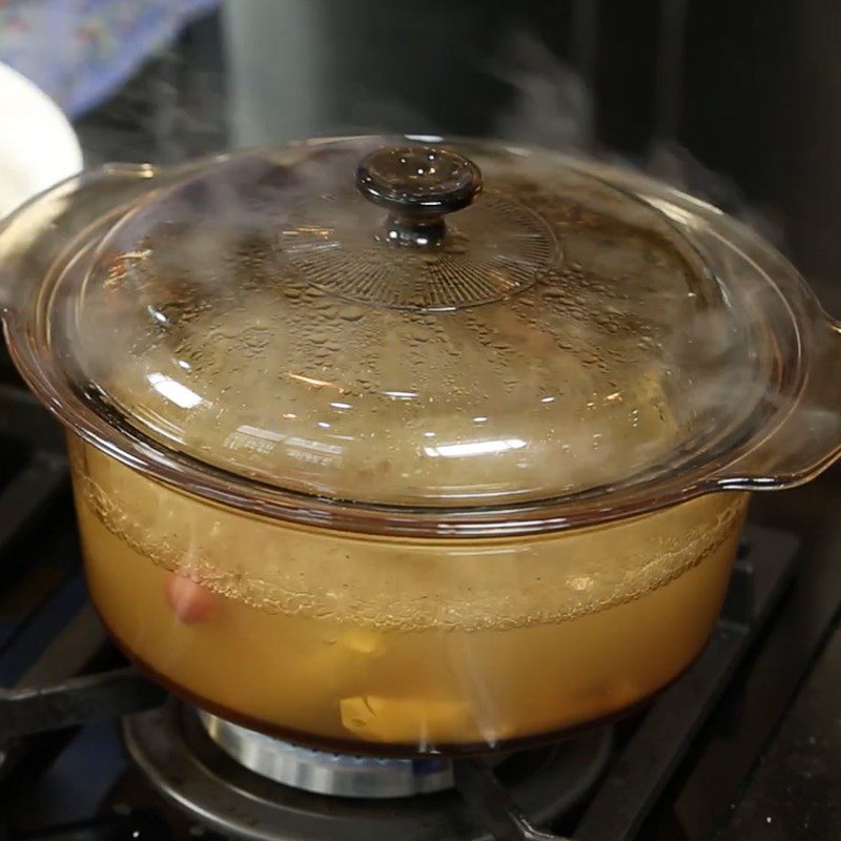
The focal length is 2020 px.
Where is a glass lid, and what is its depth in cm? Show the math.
Location: (409, 327)
Opposite edges: (57, 306), (756, 364)
Apparent size = sqrt((756 - 57)^2 + (364 - 306)^2) = 701 px
True size: about 23.7 cm
Distance = focal length * true size / apparent size = 2020 * 23.7 / 701 = 68.3 cm
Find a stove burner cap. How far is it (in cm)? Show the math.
Location: (327, 766)
Opposite edges: (207, 733), (501, 760)
Apparent size = sqrt((501 - 207)^2 + (760 - 733)^2) = 295 px
True size: about 10.9 cm
Distance = focal length * true size / apparent size = 2020 * 10.9 / 295 = 74.6 cm
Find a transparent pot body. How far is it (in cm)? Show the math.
Location: (401, 614)
Opposite edges: (96, 598), (705, 635)
Apparent size = sqrt((705 - 96)^2 + (635 - 598)^2) = 610 px
True size: about 20.4 cm
Distance = focal length * true size / apparent size = 2020 * 20.4 / 610 = 67.6 cm
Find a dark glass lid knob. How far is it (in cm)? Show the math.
Location: (418, 189)
Opposite edges: (356, 185), (478, 192)
Apparent size = sqrt((478 - 356)^2 + (192 - 185)^2) = 122 px
True size: about 4.2 cm
Distance = focal length * true size / apparent size = 2020 * 4.2 / 122 = 69.5 cm
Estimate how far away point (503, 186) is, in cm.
75.8
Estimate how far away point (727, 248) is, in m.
0.760
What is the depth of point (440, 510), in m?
0.637
